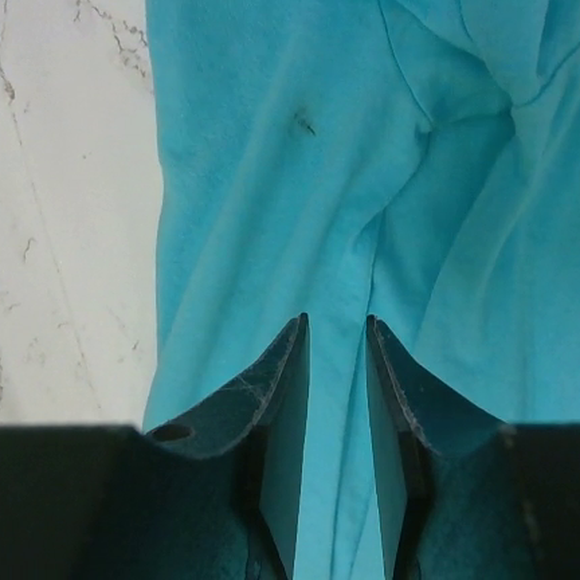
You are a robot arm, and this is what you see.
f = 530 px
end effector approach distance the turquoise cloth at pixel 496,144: 5.4 centimetres.
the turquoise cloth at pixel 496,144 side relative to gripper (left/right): Right.
